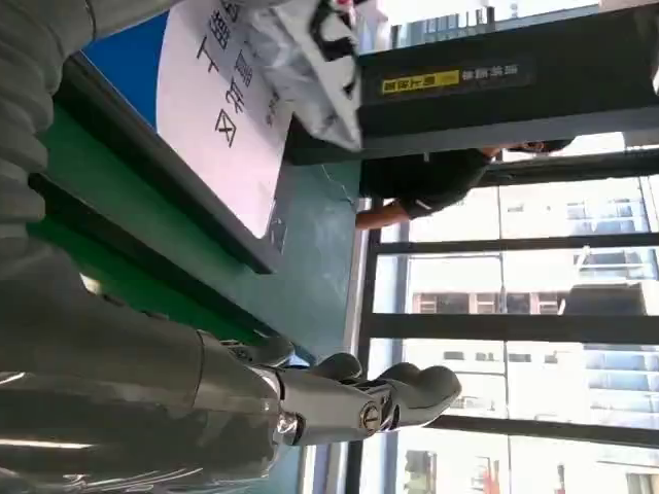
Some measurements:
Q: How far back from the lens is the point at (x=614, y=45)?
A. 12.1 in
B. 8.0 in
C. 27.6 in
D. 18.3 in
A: D.
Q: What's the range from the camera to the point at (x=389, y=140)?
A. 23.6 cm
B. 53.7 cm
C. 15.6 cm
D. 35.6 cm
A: B.
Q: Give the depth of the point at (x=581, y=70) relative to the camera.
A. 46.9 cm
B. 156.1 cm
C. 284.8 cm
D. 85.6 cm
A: A.
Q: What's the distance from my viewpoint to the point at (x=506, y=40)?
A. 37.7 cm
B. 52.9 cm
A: B.
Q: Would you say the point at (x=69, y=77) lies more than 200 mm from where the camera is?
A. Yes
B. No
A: A.
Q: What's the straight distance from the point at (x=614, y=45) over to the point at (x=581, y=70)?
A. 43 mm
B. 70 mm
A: A.
